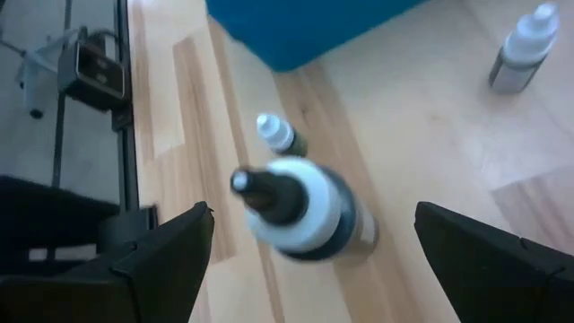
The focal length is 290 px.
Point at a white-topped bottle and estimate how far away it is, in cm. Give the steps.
Pixel: (529, 43)
Edges: (508, 36), (543, 59)
Span in the image = √((543 − 508)² + (59 − 36)²) = 42 px
True span ≈ 1.9 cm
Distance from the camera = focal length × true span / span in the image = 290 × 1.9 / 42 = 13.1 cm
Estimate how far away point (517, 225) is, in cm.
14.1
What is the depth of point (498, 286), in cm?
7.0
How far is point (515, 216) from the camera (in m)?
0.142
